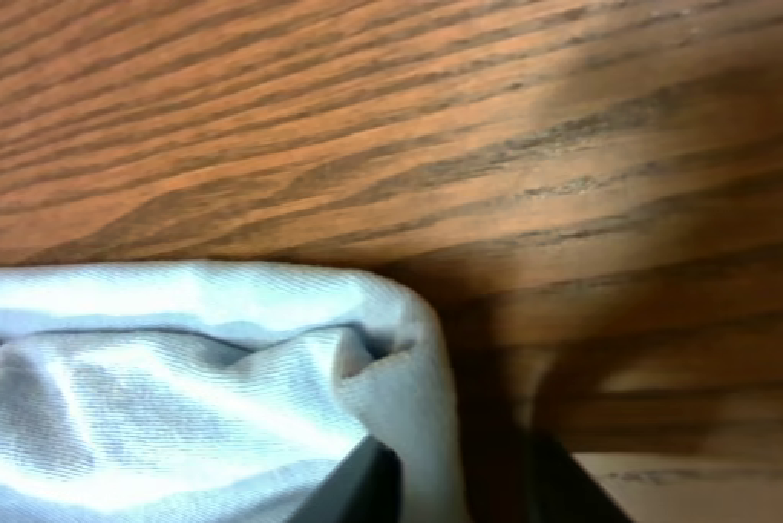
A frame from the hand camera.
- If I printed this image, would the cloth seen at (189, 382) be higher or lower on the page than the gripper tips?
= higher
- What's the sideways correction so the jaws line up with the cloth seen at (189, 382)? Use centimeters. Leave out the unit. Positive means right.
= -5.9
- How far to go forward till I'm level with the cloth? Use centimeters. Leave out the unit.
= 1.7
